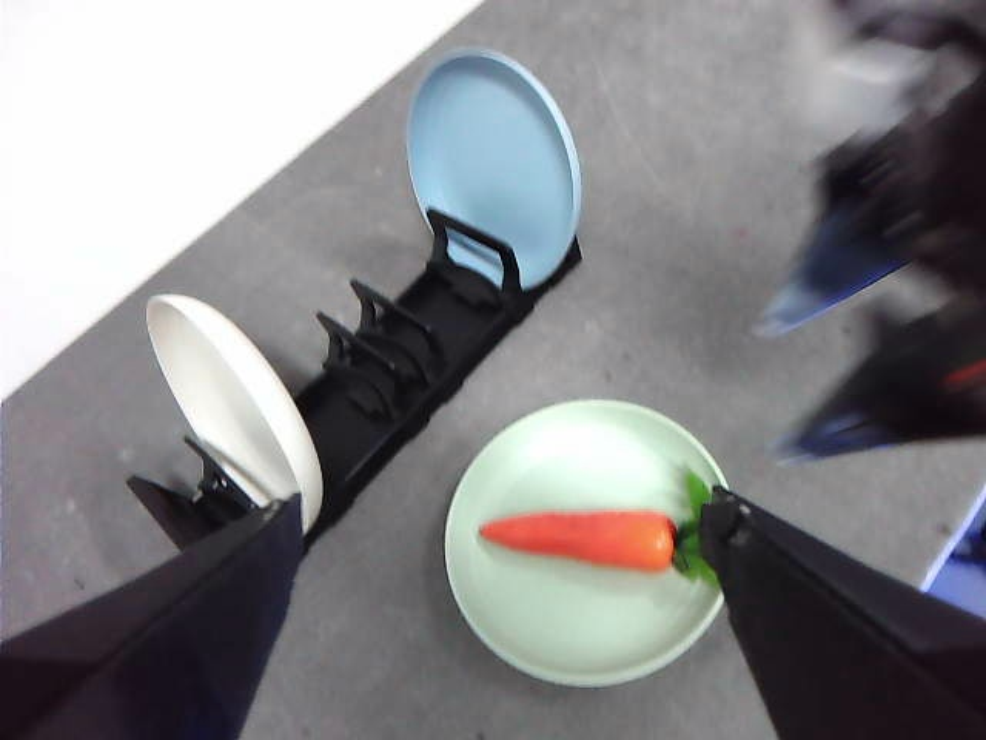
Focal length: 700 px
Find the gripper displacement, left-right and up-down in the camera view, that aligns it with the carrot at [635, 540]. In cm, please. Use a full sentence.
You point straight at the carrot at [635, 540] after moving 8.5 centimeters right and 18.9 centimeters down.
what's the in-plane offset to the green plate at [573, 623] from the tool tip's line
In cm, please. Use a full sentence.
The horizontal and vertical correction to target the green plate at [573, 623] is 4.6 centimeters right and 24.6 centimeters down.
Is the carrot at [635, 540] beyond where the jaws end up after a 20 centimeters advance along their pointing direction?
Yes.
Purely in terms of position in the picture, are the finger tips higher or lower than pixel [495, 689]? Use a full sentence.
In the picture, the finger tips appear higher than pixel [495, 689].
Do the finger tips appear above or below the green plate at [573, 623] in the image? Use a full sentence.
In the image, the finger tips are above the green plate at [573, 623].
